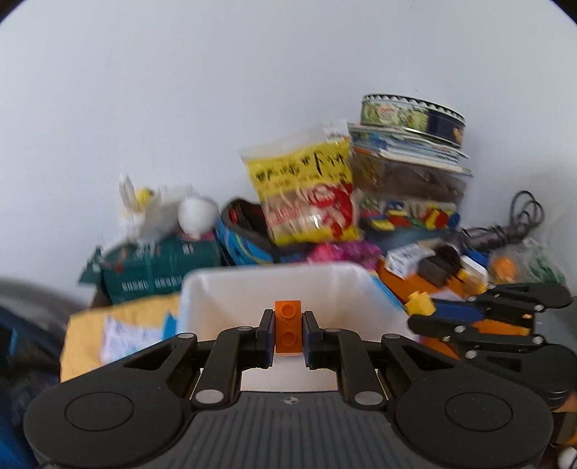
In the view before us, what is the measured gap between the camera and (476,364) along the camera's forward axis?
127 millimetres

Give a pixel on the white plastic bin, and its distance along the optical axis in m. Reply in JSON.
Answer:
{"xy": [273, 288], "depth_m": 0.411}

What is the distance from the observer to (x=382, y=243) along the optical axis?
2.073 feet

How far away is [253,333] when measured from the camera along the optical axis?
0.373 ft

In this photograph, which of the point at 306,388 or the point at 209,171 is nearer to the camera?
the point at 306,388

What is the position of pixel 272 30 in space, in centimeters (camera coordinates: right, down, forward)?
(-3.9, -56.6, 49.5)

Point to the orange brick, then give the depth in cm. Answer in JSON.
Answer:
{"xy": [287, 327], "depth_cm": 14.4}

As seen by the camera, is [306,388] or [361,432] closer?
[361,432]

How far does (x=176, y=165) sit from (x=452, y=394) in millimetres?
686

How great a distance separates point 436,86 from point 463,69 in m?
0.125

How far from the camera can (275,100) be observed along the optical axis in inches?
23.23

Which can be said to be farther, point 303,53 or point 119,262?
point 303,53

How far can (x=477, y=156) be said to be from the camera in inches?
21.59

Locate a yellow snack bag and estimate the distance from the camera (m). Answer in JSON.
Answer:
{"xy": [307, 191], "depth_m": 0.598}

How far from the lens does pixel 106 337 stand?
34.9 cm

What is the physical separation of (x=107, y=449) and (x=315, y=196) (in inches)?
23.30

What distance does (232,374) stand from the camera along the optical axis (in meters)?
0.073

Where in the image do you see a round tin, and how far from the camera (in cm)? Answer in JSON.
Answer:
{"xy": [411, 115], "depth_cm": 44.6}

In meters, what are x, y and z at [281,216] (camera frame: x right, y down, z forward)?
(-0.015, -0.093, 0.617)

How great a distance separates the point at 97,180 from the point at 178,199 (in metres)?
0.250

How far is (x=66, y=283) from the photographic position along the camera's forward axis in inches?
24.19
